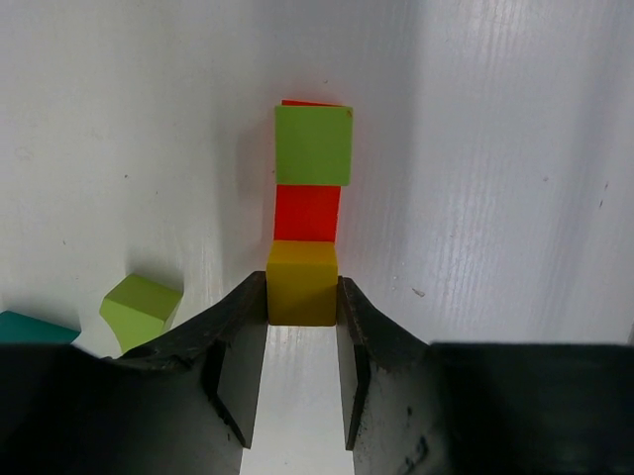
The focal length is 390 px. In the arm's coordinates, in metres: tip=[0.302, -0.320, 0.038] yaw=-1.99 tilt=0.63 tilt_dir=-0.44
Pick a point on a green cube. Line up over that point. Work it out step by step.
Green cube: at (313, 134)
Spot straight below the gripper: (301, 284)
Error right in the picture: about 0.005 m
Error up in the picture: about 0.056 m
Picture right, in the arm's axes = (cos(yaw), sin(yaw)) = (cos(-1.99), sin(-1.99)) = (-0.407, -0.913)
Picture up, in the arm's axes = (-sin(yaw), cos(yaw)) = (0.913, -0.407)
Move = error right * picture right + error up * picture up = 0.005 * (-0.407, -0.913) + 0.056 * (0.913, -0.407) = (0.049, -0.027) m
Target = tip + move = (0.302, -0.320) + (0.049, -0.027) = (0.351, -0.347) m
Distance to move = sqrt(0.049^2 + (-0.027)^2) = 0.056 m
Lined up before moving (within 0.02 m)? 0.056 >= 0.02, so no
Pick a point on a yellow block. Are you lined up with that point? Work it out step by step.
Yellow block: at (300, 267)
Spot straight below the gripper: (301, 284)
Error right in the picture: about 0.000 m
Error up in the picture: about 0.012 m
Picture right, in the arm's axes = (cos(yaw), sin(yaw)) = (cos(-1.99), sin(-1.99)) = (-0.407, -0.913)
Picture up, in the arm's axes = (-sin(yaw), cos(yaw)) = (0.913, -0.407)
Move = error right * picture right + error up * picture up = 0.000 * (-0.407, -0.913) + 0.012 * (0.913, -0.407) = (0.011, -0.005) m
Target = tip + move = (0.302, -0.320) + (0.011, -0.005) = (0.313, -0.325) m
Distance to move = sqrt(0.011^2 + (-0.005)^2) = 0.012 m
Lined up (within 0.02 m)? 0.012 < 0.02, so yes
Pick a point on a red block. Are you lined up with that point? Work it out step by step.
Red block: at (307, 210)
Spot straight below the gripper: (301, 284)
Error right in the picture: about 0.002 m
Error up in the picture: about 0.027 m
Picture right, in the arm's axes = (cos(yaw), sin(yaw)) = (cos(-1.99), sin(-1.99)) = (-0.407, -0.913)
Picture up, in the arm's axes = (-sin(yaw), cos(yaw)) = (0.913, -0.407)
Move = error right * picture right + error up * picture up = 0.002 * (-0.407, -0.913) + 0.027 * (0.913, -0.407) = (0.024, -0.013) m
Target = tip + move = (0.302, -0.320) + (0.024, -0.013) = (0.326, -0.333) m
Distance to move = sqrt(0.024^2 + (-0.013)^2) = 0.027 m
Lined up (within 0.02 m)? 0.027 >= 0.02, so no
